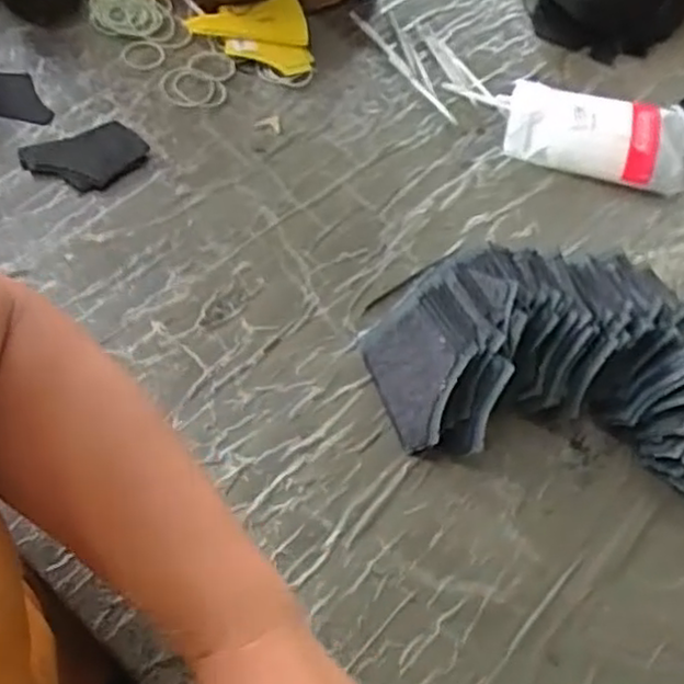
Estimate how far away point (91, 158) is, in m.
0.684
